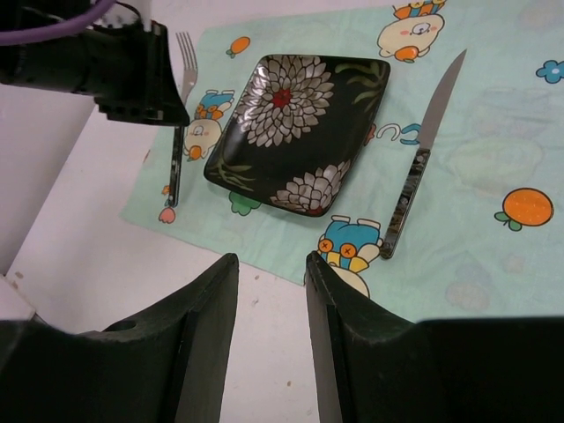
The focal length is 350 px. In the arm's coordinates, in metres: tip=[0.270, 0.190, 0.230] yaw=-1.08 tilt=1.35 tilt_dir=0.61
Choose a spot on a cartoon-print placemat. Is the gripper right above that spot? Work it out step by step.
Cartoon-print placemat: at (480, 250)
Spot straight below the gripper: (386, 320)
Gap right in the image ≈ 0.087 m
Gap up in the image ≈ 0.050 m
Image right, in the arm's axes = (cos(yaw), sin(yaw)) = (cos(-1.08), sin(-1.08)) = (0.471, -0.882)
Image up, in the arm's axes = (-sin(yaw), cos(yaw)) = (0.882, 0.471)
Move = gap right * image right + gap up * image up = 0.087 * (0.471, -0.882) + 0.050 * (0.882, 0.471) = (0.085, -0.053) m
Goal = tip + move = (0.270, 0.190) + (0.085, -0.053) = (0.355, 0.137) m
Length of the move = sqrt(0.085^2 + (-0.053)^2) = 0.100 m
Lined up (within 0.02 m)? 0.100 >= 0.02, so no
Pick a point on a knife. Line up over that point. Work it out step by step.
Knife: at (435, 110)
Spot straight below the gripper: (386, 320)
Gap right in the image ≈ 0.079 m
Gap up in the image ≈ 0.199 m
Image right, in the arm's axes = (cos(yaw), sin(yaw)) = (cos(-1.08), sin(-1.08)) = (0.471, -0.882)
Image up, in the arm's axes = (-sin(yaw), cos(yaw)) = (0.882, 0.471)
Move = gap right * image right + gap up * image up = 0.079 * (0.471, -0.882) + 0.199 * (0.882, 0.471) = (0.213, 0.024) m
Goal = tip + move = (0.270, 0.190) + (0.213, 0.024) = (0.483, 0.214) m
Length of the move = sqrt(0.213^2 + 0.024^2) = 0.214 m
Lined up before moving (within 0.02 m)? 0.214 >= 0.02, so no
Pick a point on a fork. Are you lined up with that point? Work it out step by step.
Fork: at (174, 191)
Spot straight below the gripper: (386, 320)
Gap right in the image ≈ -0.256 m
Gap up in the image ≈ 0.187 m
Image right, in the arm's axes = (cos(yaw), sin(yaw)) = (cos(-1.08), sin(-1.08)) = (0.471, -0.882)
Image up, in the arm's axes = (-sin(yaw), cos(yaw)) = (0.882, 0.471)
Move = gap right * image right + gap up * image up = -0.256 * (0.471, -0.882) + 0.187 * (0.882, 0.471) = (0.044, 0.314) m
Goal = tip + move = (0.270, 0.190) + (0.044, 0.314) = (0.314, 0.504) m
Length of the move = sqrt(0.044^2 + 0.314^2) = 0.317 m
Lined up (within 0.02 m)? 0.317 >= 0.02, so no
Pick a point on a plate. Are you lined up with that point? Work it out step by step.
Plate: at (291, 143)
Spot straight below the gripper: (386, 320)
Gap right in the image ≈ -0.082 m
Gap up in the image ≈ 0.211 m
Image right, in the arm's axes = (cos(yaw), sin(yaw)) = (cos(-1.08), sin(-1.08)) = (0.471, -0.882)
Image up, in the arm's axes = (-sin(yaw), cos(yaw)) = (0.882, 0.471)
Move = gap right * image right + gap up * image up = -0.082 * (0.471, -0.882) + 0.211 * (0.882, 0.471) = (0.147, 0.172) m
Goal = tip + move = (0.270, 0.190) + (0.147, 0.172) = (0.417, 0.362) m
Length of the move = sqrt(0.147^2 + 0.172^2) = 0.226 m
Lined up (within 0.02 m)? 0.226 >= 0.02, so no
